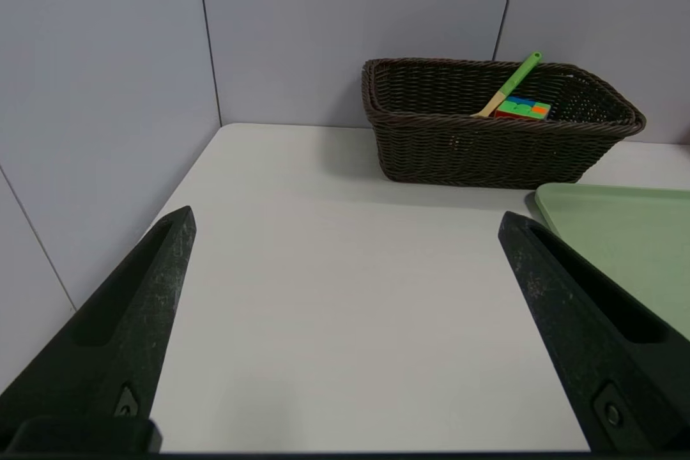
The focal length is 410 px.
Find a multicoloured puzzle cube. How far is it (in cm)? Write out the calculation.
Pixel: (518, 107)
Opposite edges: (498, 106), (549, 109)
Size in the image = sqrt((549 - 498)^2 + (109 - 106)^2) = 51 px
Actual size ≈ 6.2 cm
Depth = focal length * actual size / size in the image = 410 * 6.2 / 51 = 49.8 cm
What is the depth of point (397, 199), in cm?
48.4
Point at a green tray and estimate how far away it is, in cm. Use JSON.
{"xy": [646, 232], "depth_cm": 42.4}
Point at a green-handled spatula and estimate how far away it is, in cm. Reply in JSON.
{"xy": [533, 59], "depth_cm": 53.9}
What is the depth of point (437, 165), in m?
0.485
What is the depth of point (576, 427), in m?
0.265
